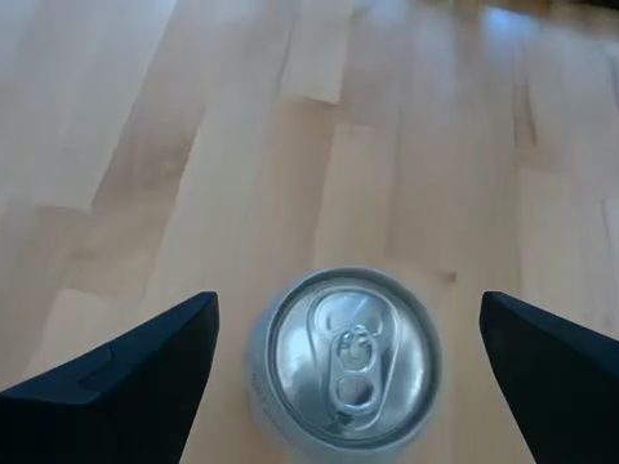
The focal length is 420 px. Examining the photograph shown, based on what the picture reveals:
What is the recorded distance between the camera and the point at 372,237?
276mm

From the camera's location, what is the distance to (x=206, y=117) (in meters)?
0.29

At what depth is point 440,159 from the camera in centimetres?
30.9

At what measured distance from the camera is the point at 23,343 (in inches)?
8.77

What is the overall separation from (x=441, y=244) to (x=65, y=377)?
0.25 m

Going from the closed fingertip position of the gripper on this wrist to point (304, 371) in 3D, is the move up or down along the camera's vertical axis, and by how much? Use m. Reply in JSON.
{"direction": "down", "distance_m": 0.057}

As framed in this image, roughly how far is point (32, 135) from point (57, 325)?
12.9 centimetres

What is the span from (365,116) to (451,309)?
153mm

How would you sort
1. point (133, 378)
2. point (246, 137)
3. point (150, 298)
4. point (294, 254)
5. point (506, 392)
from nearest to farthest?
point (133, 378), point (506, 392), point (150, 298), point (294, 254), point (246, 137)

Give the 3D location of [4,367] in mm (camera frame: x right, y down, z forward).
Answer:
(-162, 72, 217)

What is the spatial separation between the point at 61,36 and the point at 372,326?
0.30 metres

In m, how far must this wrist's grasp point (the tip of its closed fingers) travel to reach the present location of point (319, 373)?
0.13

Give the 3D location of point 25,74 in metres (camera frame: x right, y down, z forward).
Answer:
(-0.199, -0.110, 0.288)

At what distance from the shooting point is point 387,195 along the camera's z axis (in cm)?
29.0

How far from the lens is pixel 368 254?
0.888ft

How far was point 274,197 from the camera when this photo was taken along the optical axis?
0.910 feet

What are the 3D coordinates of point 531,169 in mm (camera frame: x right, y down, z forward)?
(169, -47, 317)

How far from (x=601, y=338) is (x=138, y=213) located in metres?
0.25

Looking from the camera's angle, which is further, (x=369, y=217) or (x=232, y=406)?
(x=369, y=217)

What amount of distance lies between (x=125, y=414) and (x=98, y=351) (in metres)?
0.01

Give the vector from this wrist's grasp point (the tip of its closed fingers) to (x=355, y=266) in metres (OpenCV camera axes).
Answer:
(0.020, 0.001, 0.156)

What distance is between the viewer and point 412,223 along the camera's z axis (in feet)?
0.93

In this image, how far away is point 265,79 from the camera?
31.5 cm

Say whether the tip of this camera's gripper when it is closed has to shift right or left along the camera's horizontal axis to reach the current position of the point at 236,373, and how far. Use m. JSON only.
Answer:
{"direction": "left", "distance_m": 0.050}

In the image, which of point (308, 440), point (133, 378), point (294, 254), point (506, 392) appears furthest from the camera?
point (294, 254)

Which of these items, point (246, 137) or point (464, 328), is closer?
point (464, 328)

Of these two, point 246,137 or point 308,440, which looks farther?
point 246,137
